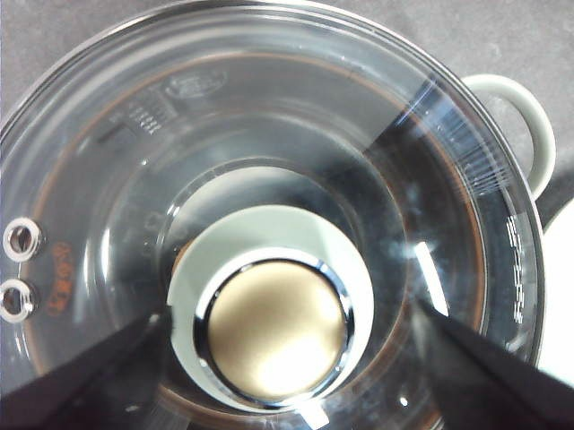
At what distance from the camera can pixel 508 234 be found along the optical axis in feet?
0.600

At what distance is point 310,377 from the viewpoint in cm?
11.2

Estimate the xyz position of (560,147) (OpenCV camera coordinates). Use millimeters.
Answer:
(211, -54, 329)

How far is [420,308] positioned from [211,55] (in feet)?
0.430

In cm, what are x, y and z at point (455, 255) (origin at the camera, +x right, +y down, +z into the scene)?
(8.0, 2.1, 20.9)

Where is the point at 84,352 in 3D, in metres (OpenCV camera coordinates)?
(-0.049, 0.032, 0.094)

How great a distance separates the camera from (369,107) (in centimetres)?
19.9

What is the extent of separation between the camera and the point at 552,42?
0.329 m

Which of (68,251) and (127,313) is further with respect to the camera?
(127,313)

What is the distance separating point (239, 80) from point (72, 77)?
68 mm

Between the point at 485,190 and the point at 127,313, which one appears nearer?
the point at 485,190

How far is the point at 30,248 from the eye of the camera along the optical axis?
165mm

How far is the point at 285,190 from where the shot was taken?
27.7cm

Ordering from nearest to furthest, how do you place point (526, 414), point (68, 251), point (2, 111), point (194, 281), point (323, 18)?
point (526, 414) < point (194, 281) < point (323, 18) < point (68, 251) < point (2, 111)

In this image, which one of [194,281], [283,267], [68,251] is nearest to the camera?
[283,267]

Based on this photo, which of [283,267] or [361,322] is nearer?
[283,267]

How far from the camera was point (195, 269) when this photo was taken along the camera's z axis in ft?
0.445

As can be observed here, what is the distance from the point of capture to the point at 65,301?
0.196 metres

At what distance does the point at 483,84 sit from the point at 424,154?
4.2 centimetres

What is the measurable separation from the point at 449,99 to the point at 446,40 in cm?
17.4

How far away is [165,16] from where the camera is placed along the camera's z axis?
0.527ft

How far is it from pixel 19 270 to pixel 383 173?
19.2 cm

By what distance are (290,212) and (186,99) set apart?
0.095 metres
